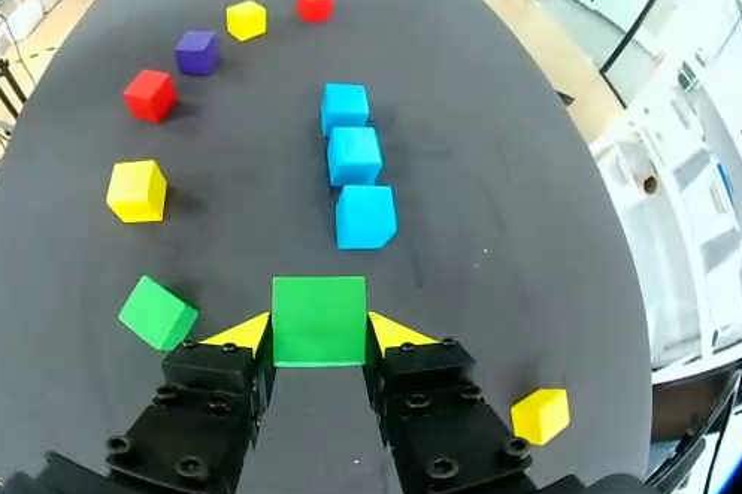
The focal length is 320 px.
From the lens, the green cube located at [318, 320] is about 9.4 cm away.
The breadth of the green cube located at [318, 320] is about 3.0 cm.
